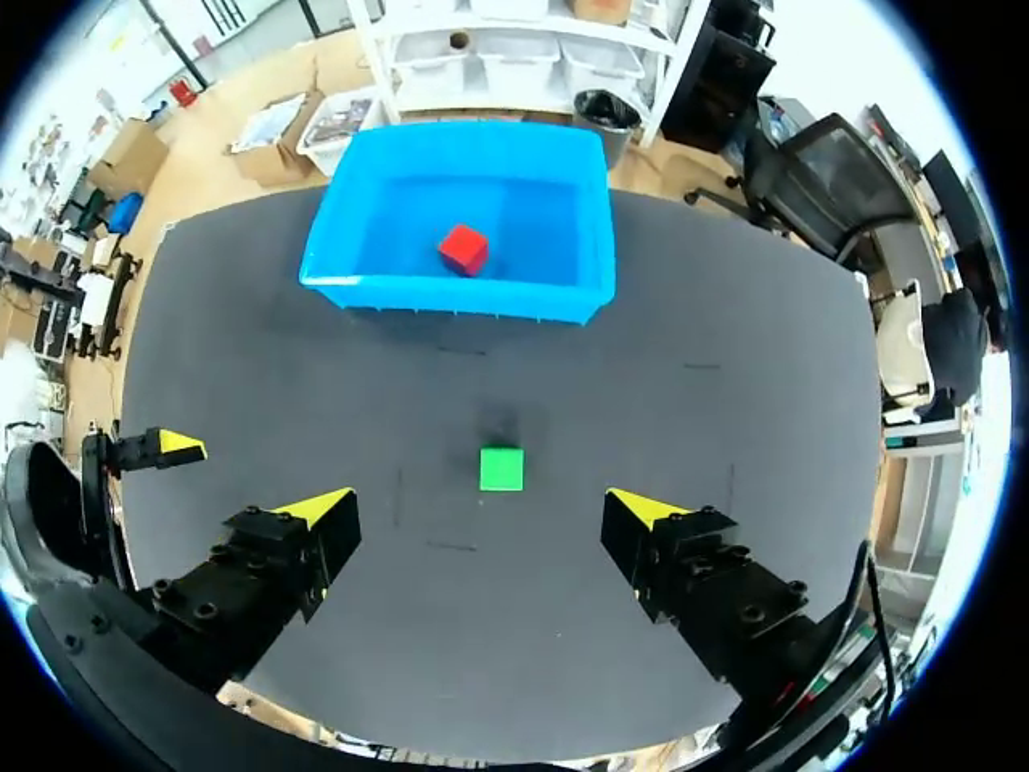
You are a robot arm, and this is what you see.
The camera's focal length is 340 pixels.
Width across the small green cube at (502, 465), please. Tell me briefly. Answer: Around 2.9 cm, I'd say.
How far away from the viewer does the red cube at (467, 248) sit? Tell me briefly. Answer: The depth is 25.3 cm.
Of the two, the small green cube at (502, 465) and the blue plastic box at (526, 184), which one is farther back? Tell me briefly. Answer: It's the blue plastic box.
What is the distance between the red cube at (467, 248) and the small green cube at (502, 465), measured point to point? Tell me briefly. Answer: I'd say 16.5 cm.
